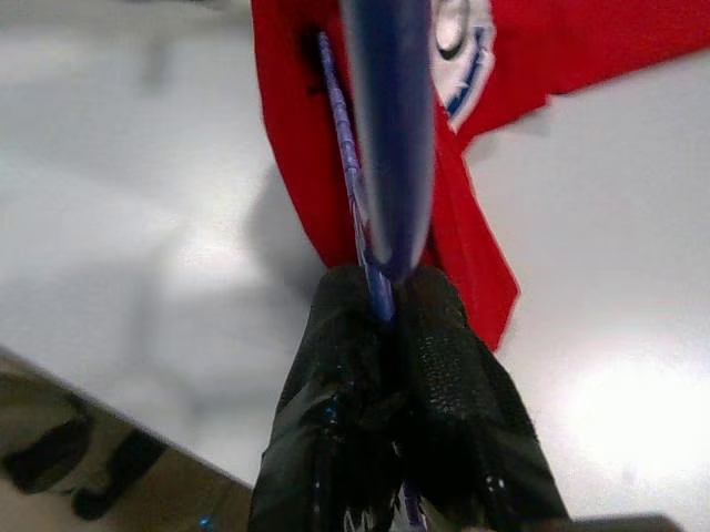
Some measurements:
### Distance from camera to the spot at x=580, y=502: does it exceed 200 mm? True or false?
False

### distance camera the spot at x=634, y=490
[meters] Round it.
0.16 m

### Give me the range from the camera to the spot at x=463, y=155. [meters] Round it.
0.23 m

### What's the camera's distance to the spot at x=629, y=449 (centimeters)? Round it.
17 cm

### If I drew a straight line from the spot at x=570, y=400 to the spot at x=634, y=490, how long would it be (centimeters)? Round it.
4 cm

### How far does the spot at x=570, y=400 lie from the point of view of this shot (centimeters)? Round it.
17 cm

